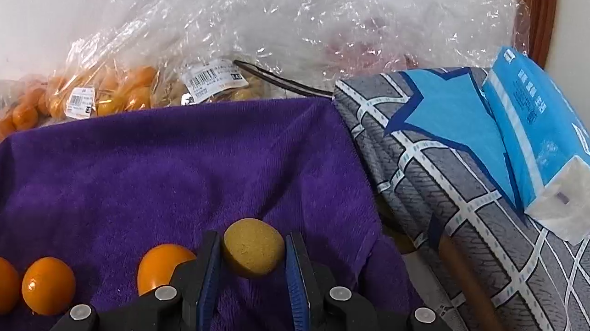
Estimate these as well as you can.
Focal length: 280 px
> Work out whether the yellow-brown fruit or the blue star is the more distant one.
The blue star
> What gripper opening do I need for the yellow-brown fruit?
0.025 metres
